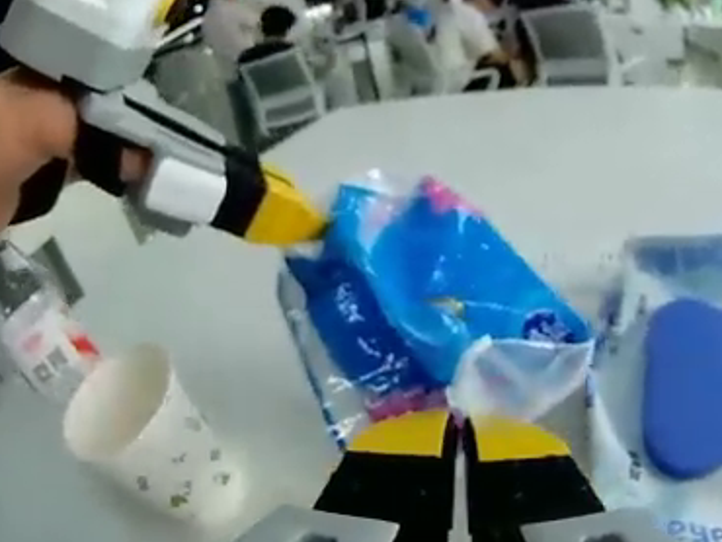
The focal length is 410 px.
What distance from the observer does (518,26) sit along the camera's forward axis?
1.749 metres

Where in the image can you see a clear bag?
[711,392]

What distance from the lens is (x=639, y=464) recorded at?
0.134 metres

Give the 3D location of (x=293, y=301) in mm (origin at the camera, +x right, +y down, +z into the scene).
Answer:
(-29, 13, 175)

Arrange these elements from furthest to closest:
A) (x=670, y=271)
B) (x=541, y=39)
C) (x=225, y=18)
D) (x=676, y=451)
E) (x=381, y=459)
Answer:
1. (x=225, y=18)
2. (x=541, y=39)
3. (x=670, y=271)
4. (x=676, y=451)
5. (x=381, y=459)

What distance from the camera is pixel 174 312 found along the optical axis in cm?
37.0

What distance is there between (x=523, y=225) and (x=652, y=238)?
123 millimetres

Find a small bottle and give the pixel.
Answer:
[45, 344]

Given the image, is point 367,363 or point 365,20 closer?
point 367,363

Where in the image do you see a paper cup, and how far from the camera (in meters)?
(168,437), 0.153 meters

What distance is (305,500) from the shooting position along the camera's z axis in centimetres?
18.5

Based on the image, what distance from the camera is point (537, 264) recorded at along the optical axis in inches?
10.93

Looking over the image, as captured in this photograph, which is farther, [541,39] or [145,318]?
[541,39]

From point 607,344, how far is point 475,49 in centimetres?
215.6

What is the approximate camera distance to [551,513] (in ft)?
0.205

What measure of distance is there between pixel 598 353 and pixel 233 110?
3.446m

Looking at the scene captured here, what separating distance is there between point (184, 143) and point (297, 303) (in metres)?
0.079

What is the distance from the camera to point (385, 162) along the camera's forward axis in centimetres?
53.7

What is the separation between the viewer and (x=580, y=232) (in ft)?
0.957

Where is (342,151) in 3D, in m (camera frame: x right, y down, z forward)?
(-0.033, -0.188, 0.639)
